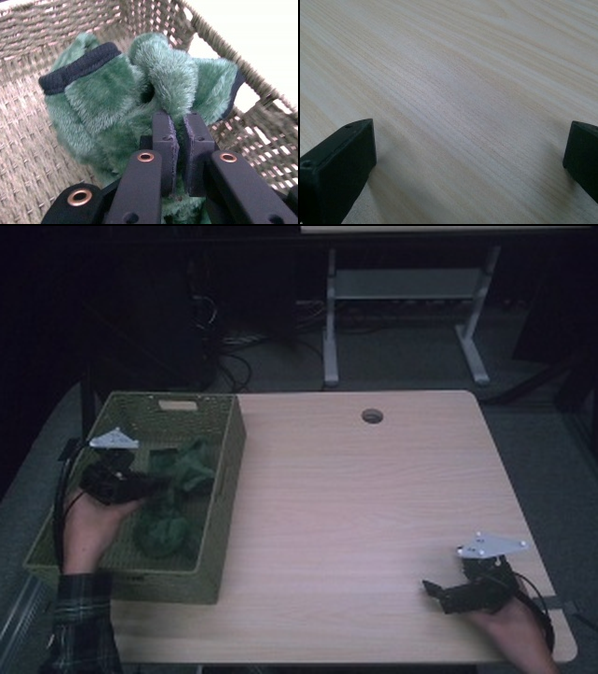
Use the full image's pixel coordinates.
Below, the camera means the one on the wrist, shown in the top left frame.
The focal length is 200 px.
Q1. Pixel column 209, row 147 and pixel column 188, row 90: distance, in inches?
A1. Around 1.5 inches.

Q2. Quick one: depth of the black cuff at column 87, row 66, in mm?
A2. It's about 119 millimetres away.

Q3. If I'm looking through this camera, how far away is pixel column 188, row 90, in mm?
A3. The camera is 108 millimetres from pixel column 188, row 90.

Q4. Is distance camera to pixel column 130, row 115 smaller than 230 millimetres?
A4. Yes.

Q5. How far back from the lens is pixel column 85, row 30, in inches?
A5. It's roughly 11.6 inches from the lens.

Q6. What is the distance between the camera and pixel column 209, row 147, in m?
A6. The camera is 0.080 metres from pixel column 209, row 147.

